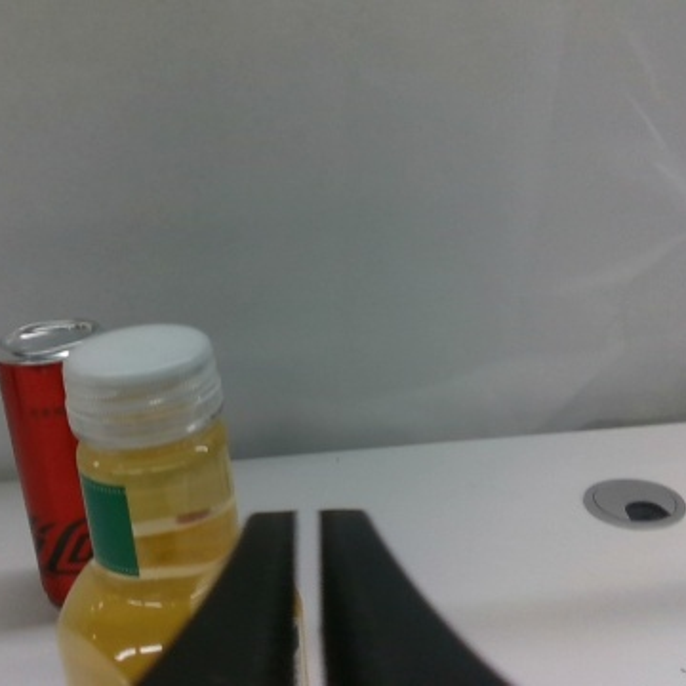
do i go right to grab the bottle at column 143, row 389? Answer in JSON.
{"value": false}
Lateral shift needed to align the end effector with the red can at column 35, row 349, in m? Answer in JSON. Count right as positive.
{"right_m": -0.127}
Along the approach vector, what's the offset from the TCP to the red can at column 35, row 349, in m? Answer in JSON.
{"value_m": 0.292}
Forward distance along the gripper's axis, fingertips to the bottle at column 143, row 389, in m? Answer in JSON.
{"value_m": 0.094}
